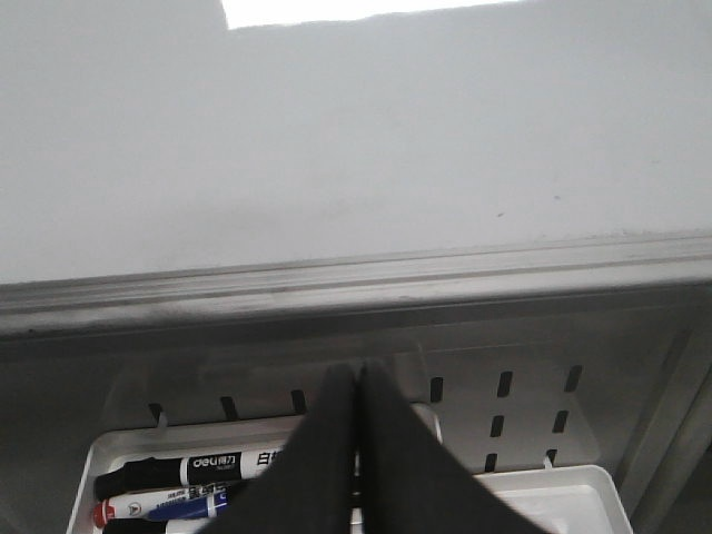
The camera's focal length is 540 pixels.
- Range to pixel <225, 275> (cm)?
- about 20.2 centimetres
- Range to pixel <358, 92> (cm)?
- about 20.8 centimetres
- Range to pixel <675, 256> (cm)?
- about 20.1 centimetres
